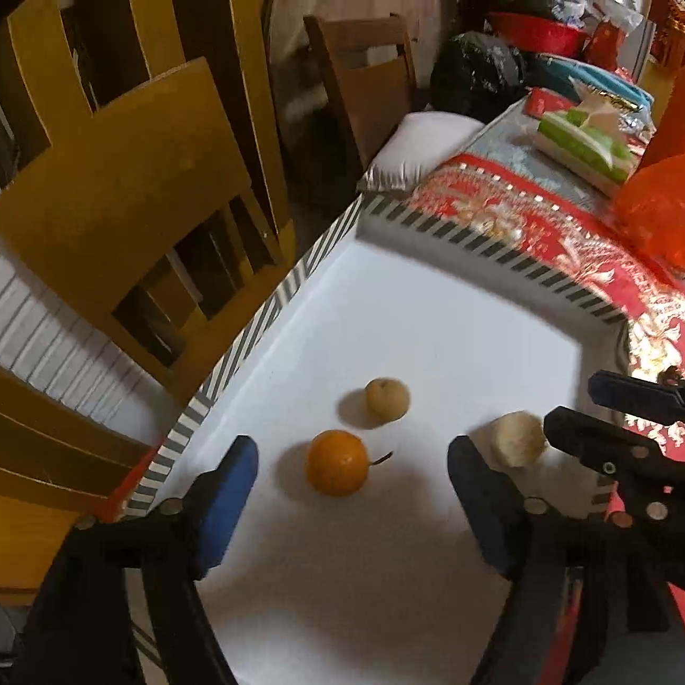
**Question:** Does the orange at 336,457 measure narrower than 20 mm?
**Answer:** no

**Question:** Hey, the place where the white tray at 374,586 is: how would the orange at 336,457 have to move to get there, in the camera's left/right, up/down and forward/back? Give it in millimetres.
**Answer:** 19 to the right, then 75 down, then 5 back

